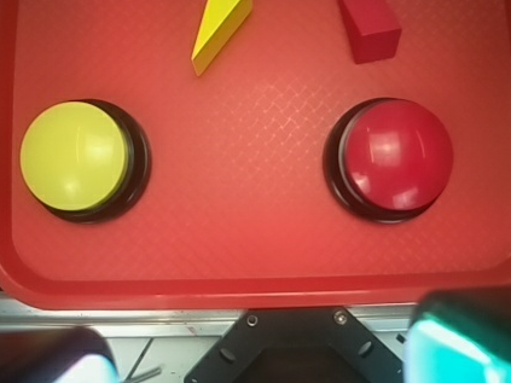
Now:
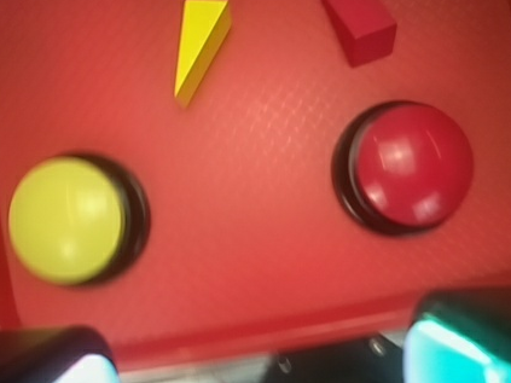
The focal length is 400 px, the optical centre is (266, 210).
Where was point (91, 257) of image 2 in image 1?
[90, 197]
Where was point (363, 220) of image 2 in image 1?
[345, 202]
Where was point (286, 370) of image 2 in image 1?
[252, 324]
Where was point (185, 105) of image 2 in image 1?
[199, 73]
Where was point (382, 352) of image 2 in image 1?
[343, 321]
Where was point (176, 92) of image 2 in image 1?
[193, 58]
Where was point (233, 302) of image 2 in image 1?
[215, 260]
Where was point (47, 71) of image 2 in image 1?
[78, 25]
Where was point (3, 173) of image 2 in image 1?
[21, 108]
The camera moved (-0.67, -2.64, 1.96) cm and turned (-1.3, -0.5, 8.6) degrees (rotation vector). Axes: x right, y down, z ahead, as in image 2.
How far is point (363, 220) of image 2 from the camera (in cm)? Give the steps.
Match in image 1: (345, 202)
Lens distortion: small
With the camera's turn undone = (345, 202) rotated by (1.3, 0.5, -8.6) degrees = (346, 181)
Disparity in y = 181 − 220 = -39 px
Pixels from centre = 181 − 210 = -29 px
Depth = (focal length × move down − pixels from centre × move ahead) / disparity = (400 × (-2.64) − (-29) × 1.96) / (-39) = (-1056 − (-56.84)) / (-39) = -999.16 / (-39) = 25.6 cm
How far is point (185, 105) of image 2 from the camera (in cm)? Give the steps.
Match in image 1: (199, 73)
Lens distortion: small
With the camera's turn undone = (199, 73) rotated by (1.3, 0.5, -8.6) degrees = (182, 74)
Disparity in y = 74 − 105 = -31 px
Pixels from centre = 74 − 210 = -136 px
Depth = (focal length × move down − pixels from centre × move ahead) / disparity = (400 × (-2.64) − (-136) × 1.96) / (-31) = (-1056 − (-266.56)) / (-31) = -789.44 / (-31) = 25.5 cm
